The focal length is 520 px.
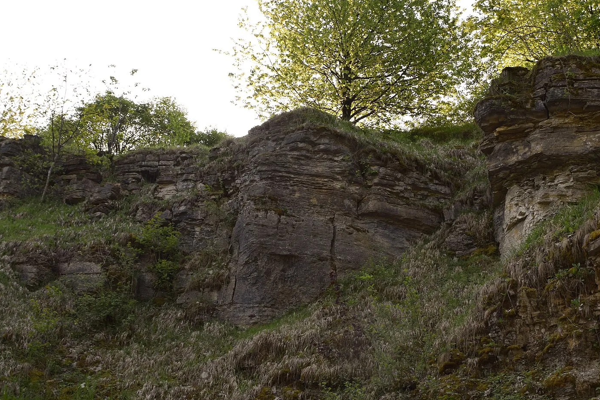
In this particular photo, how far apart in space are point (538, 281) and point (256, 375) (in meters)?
6.09

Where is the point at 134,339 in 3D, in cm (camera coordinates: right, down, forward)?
(-407, 344, 1358)

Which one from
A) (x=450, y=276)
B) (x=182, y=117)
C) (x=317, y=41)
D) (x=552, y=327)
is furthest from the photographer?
(x=182, y=117)

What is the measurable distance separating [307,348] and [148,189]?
31.8 ft

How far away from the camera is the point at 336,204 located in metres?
15.5

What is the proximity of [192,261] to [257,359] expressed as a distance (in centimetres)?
498

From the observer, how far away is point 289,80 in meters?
21.2

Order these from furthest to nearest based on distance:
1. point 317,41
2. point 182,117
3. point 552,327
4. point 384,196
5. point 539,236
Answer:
point 182,117 > point 317,41 > point 384,196 > point 539,236 > point 552,327

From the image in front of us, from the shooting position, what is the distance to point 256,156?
1679 cm

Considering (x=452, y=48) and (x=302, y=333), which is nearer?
(x=302, y=333)

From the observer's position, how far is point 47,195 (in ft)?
63.4

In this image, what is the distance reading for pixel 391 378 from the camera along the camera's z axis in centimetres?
961

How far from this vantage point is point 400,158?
16587 millimetres

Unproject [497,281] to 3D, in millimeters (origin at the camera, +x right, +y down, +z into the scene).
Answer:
(3817, 1582, 9789)

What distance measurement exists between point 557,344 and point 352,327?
485 centimetres

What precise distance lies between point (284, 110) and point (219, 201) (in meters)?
4.55

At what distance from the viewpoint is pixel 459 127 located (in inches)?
808

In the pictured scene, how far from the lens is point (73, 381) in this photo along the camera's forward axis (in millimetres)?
11622

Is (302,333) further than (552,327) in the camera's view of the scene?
Yes

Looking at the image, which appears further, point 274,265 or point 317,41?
point 317,41

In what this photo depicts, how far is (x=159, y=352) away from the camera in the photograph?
13044mm

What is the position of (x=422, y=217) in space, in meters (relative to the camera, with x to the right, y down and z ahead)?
(3.72, 0.52, 15.58)

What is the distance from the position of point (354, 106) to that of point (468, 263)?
392 inches
